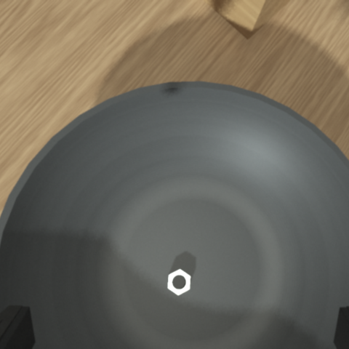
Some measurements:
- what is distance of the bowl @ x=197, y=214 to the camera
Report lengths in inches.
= 7.0
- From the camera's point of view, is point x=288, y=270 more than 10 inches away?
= No.
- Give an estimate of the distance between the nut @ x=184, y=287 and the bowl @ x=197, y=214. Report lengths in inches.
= 1.4
